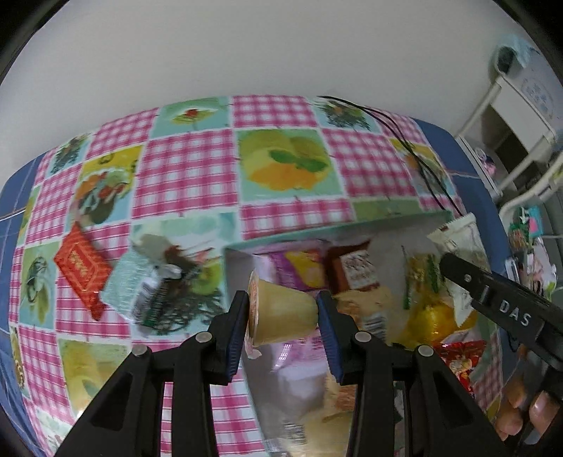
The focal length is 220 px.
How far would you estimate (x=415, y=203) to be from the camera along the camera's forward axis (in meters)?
0.258

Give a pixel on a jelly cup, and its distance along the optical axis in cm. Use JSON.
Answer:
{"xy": [281, 313], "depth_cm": 10.5}

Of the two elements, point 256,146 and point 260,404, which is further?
point 256,146

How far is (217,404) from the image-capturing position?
14.4 cm

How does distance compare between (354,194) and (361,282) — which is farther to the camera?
(354,194)

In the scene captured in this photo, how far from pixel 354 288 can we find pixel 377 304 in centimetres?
4.4

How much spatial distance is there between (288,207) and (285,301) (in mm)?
134

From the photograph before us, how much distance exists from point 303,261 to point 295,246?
18mm

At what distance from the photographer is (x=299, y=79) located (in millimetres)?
290

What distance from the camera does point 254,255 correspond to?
17.5cm

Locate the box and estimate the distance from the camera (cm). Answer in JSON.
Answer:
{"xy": [352, 225], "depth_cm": 19.6}

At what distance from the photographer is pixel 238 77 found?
0.877 ft

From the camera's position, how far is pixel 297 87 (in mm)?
303

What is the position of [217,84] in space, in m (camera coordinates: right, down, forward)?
(-0.102, -0.252, 0.269)

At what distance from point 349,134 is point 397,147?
0.090m

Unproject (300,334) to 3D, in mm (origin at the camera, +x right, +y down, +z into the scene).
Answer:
(11, 51, 111)

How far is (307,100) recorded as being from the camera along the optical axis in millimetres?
307

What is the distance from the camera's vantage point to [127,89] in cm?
21.8

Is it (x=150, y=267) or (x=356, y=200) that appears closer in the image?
(x=150, y=267)
